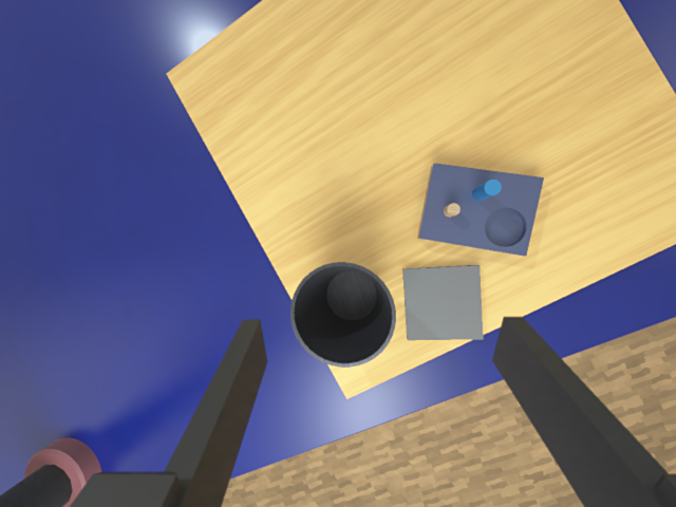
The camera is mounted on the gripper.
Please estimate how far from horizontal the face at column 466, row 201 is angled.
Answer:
1°
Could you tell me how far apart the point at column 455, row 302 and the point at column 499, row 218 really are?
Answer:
4 in
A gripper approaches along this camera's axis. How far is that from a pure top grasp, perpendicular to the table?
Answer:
9°
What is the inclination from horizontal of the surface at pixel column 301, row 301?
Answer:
80°
